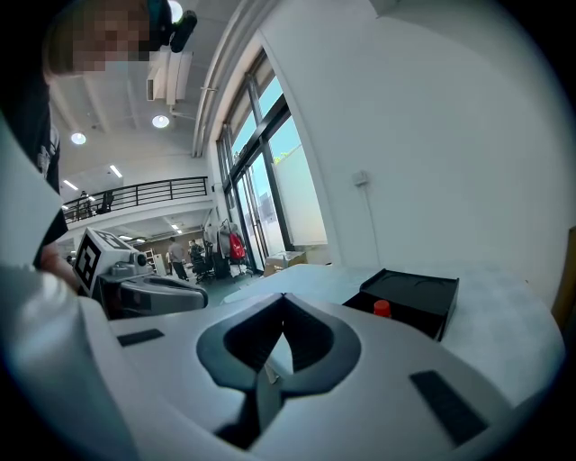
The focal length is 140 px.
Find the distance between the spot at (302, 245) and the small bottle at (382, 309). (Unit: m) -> 1.65 metres.
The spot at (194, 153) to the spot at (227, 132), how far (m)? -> 1.77 metres.
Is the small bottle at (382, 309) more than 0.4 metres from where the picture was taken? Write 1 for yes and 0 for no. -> 0
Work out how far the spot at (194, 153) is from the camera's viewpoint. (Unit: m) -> 4.05 metres.
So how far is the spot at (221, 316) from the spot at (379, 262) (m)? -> 1.00 metres.
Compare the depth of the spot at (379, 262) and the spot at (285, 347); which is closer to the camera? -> The spot at (285, 347).
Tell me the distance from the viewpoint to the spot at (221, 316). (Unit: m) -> 0.06 metres.
